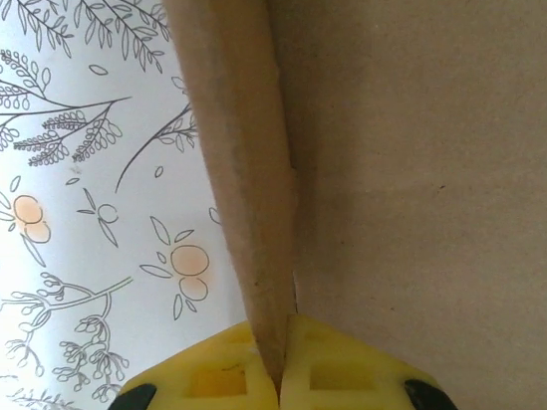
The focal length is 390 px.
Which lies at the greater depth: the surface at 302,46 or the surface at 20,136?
The surface at 20,136.
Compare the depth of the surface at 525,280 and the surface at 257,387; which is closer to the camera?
The surface at 257,387.
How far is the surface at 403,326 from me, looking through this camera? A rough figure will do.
122 millimeters.
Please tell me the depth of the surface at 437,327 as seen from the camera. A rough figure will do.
121 millimeters.
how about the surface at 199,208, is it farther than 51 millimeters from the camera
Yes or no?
Yes.
